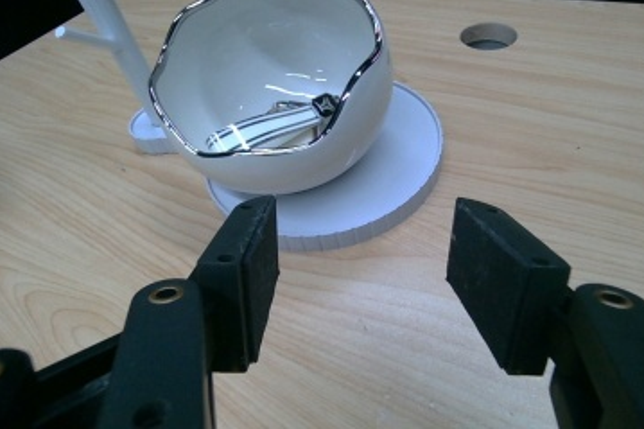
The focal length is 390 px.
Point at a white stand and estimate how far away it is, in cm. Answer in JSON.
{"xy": [384, 187], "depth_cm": 23.9}
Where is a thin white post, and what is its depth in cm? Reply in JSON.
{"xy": [115, 33], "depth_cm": 26.3}
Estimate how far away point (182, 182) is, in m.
0.292
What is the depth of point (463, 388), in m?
0.176
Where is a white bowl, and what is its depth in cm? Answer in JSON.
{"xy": [277, 97], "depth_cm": 26.7}
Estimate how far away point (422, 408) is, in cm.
17.3
